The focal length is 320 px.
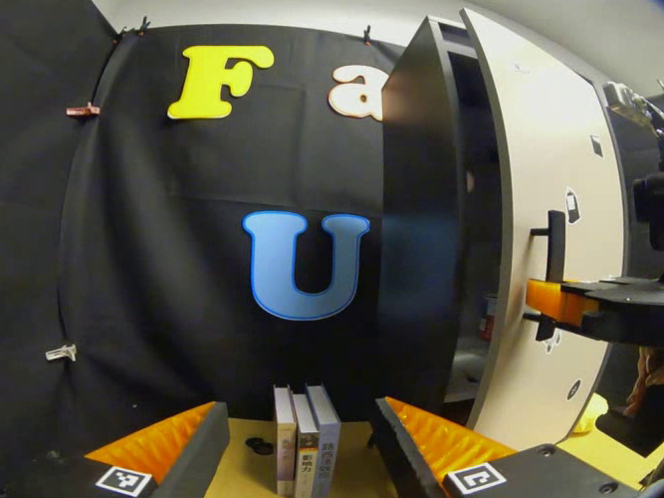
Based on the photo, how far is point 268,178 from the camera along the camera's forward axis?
79.8 cm

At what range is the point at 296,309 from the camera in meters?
0.787

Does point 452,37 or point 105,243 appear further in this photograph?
point 105,243

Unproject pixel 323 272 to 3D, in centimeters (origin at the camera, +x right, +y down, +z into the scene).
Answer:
(-2.2, 6.8, 81.0)

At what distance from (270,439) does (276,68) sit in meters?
1.200

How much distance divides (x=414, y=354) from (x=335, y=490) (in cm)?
39.1

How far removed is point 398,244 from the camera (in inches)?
24.12

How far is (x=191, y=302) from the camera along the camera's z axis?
73.5cm

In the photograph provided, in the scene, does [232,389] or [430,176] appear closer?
[430,176]

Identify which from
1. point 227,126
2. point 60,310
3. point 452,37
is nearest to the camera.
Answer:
point 452,37

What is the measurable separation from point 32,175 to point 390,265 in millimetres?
877

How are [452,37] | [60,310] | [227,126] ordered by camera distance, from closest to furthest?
1. [452,37]
2. [60,310]
3. [227,126]

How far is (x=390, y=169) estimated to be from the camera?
67.4 centimetres

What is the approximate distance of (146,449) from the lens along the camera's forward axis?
84 mm

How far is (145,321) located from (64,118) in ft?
2.263

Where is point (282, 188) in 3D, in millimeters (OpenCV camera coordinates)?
(-127, -178, 804)

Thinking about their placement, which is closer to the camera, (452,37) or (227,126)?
(452,37)

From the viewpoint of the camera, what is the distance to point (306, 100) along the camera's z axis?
0.846 m

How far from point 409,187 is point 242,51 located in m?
0.759

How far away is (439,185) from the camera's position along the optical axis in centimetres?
42.9

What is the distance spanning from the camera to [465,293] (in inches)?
14.67

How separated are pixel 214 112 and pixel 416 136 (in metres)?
0.578

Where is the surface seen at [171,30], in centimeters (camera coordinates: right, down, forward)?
(-52.7, -88.2, 75.7)
